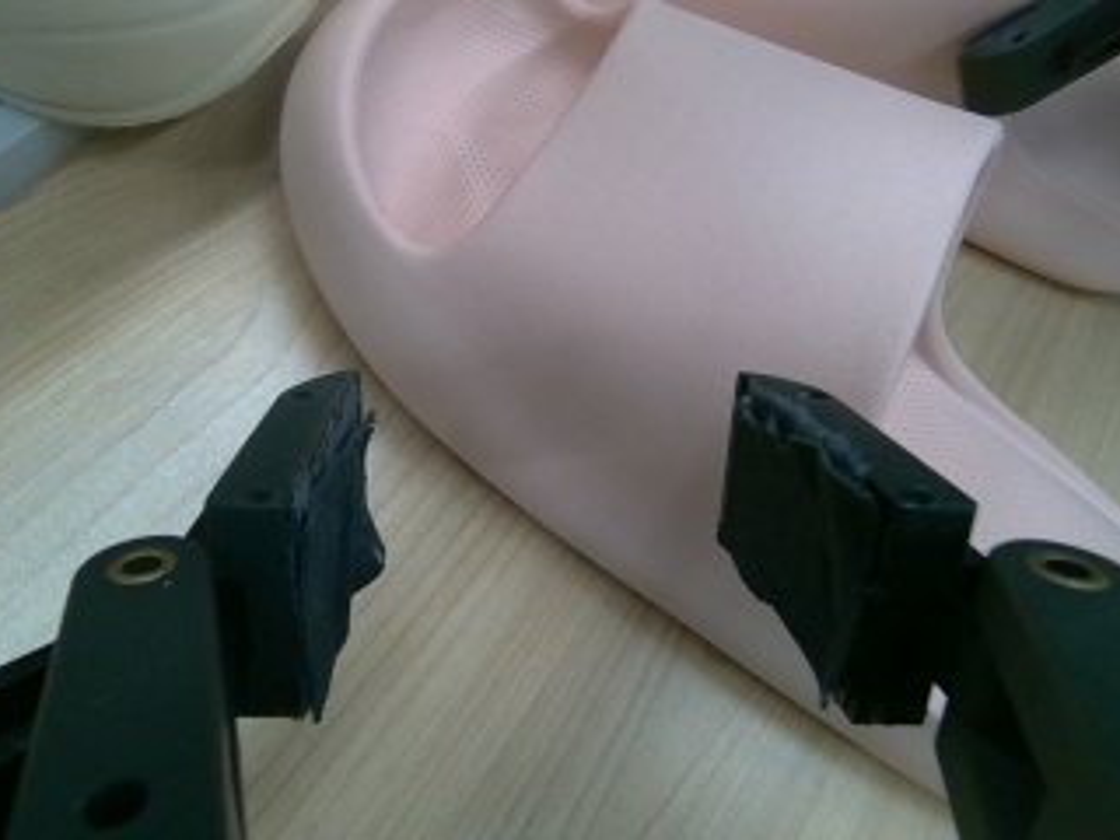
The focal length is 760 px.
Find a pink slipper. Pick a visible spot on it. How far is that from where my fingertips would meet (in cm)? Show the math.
Where the fingertips would meet: at (537, 470), depth ≈ 11.4 cm
Pink slipper: at (628, 208), depth ≈ 13.5 cm
Ahead = object depth - fingertip depth = 13.5 - 11.4 = 2.1 cm
Right of the fingertips ≈ 1.8 cm
Down from the fingertips ≈ -4.5 cm
Distance = sqrt(ahead^2 + right^2 + down^2) = sqrt(2.1^2 + 1.8^2 + (-4.5)^2) = 5.3 cm
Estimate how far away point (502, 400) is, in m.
0.15
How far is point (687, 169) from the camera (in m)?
0.13
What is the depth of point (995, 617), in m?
0.07
